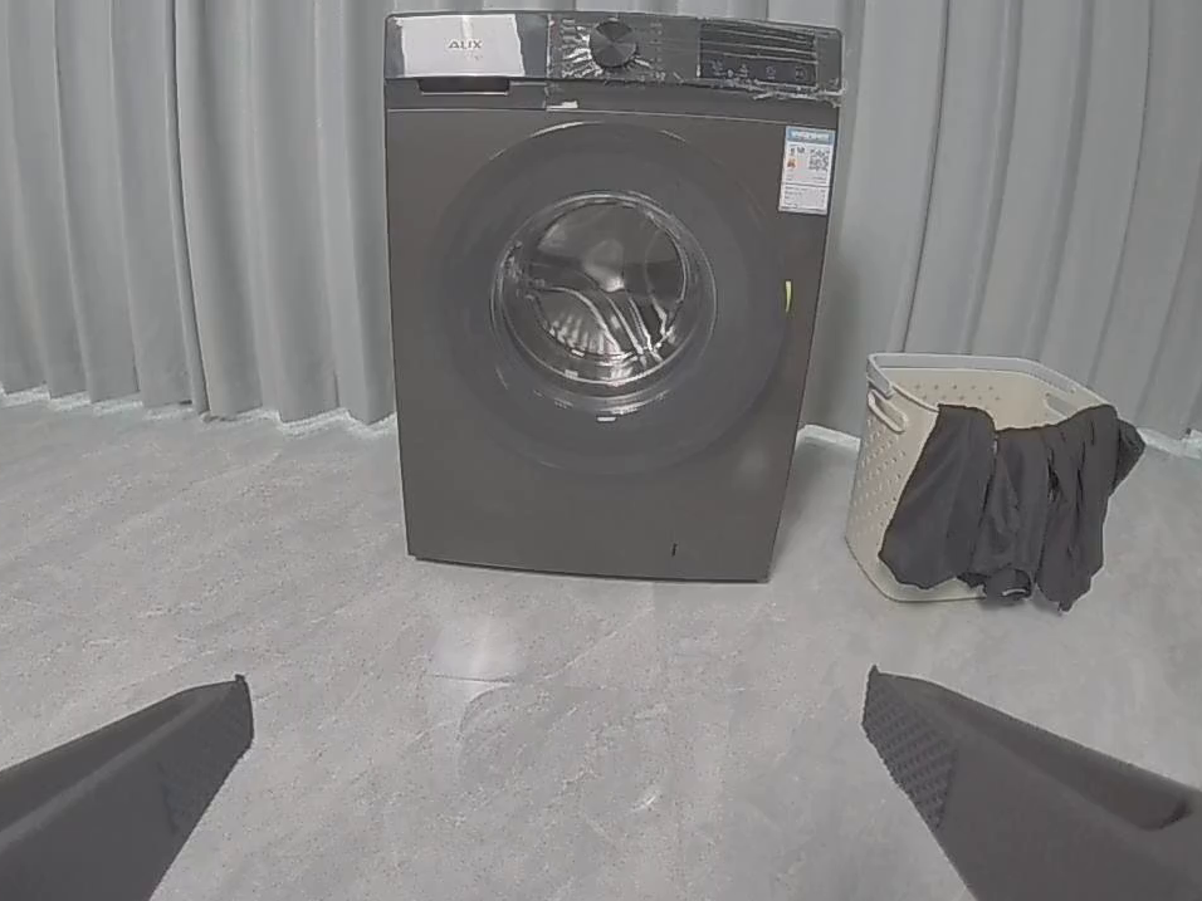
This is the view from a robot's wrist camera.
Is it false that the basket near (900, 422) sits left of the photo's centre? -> yes
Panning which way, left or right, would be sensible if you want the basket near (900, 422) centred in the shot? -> right
